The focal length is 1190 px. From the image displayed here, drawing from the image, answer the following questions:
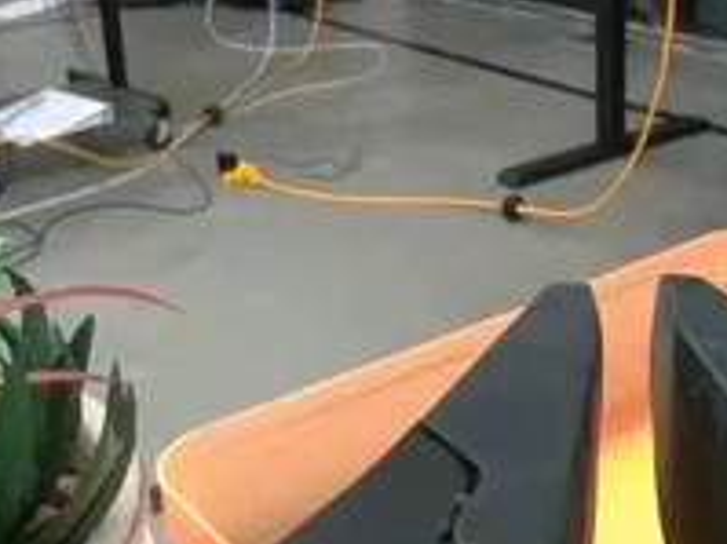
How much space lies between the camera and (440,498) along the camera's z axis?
0.221ft

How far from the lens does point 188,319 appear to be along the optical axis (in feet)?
7.955

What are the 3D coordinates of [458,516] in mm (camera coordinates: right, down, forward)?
(5, 13, 65)

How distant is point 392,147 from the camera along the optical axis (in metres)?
3.297

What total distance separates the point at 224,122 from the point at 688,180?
4.643ft

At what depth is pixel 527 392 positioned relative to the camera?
0.081 m

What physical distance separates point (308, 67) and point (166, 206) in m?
1.273

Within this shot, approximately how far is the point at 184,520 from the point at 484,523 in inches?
11.05

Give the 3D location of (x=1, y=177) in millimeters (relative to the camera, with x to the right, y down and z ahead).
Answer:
(-945, -260, 3270)

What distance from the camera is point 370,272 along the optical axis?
2559mm

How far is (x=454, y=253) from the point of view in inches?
103.49

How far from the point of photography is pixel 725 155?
3.099 meters

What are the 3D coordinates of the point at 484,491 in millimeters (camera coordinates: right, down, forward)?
(7, 12, 68)

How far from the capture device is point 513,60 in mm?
4017

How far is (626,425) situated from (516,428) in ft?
1.256

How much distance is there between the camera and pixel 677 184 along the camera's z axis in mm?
2922
